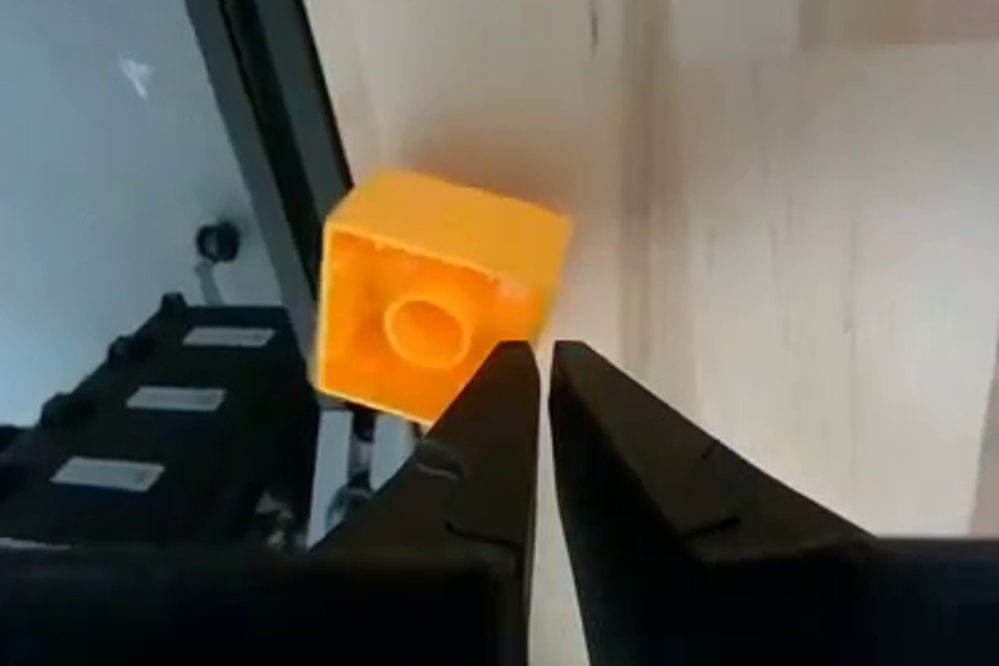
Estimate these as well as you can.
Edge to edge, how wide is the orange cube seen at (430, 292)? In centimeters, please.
3.3 centimeters

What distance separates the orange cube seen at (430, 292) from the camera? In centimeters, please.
11.6 centimeters

